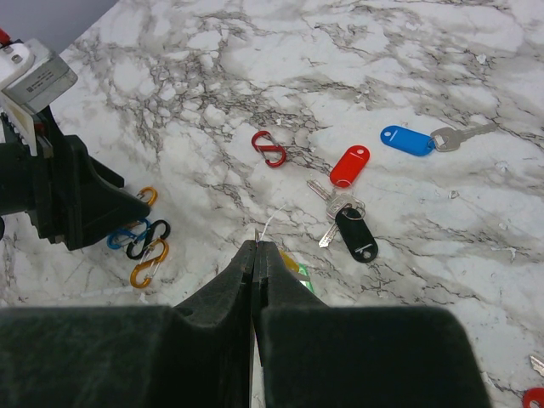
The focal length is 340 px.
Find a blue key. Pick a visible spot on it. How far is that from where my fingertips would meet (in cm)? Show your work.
Where the fingertips would meet: pixel (258, 246), depth: about 14.9 cm
Blue key: pixel (416, 144), depth: about 29.5 cm
Forward = object depth - fingertip depth = 29.5 - 14.9 = 14.6 cm
Right of the fingertips: about 13.4 cm
Down from the fingertips: about -7.3 cm
Distance = sqrt(forward^2 + right^2 + down^2) = sqrt(14.6^2 + 13.4^2 + (-7.3)^2) = 21.1 cm
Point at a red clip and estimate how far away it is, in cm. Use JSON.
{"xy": [261, 133], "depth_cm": 35.1}
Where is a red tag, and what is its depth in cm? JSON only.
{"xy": [346, 170], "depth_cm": 30.3}
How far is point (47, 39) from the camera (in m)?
0.580
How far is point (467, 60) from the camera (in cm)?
32.2
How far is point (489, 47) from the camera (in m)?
0.322
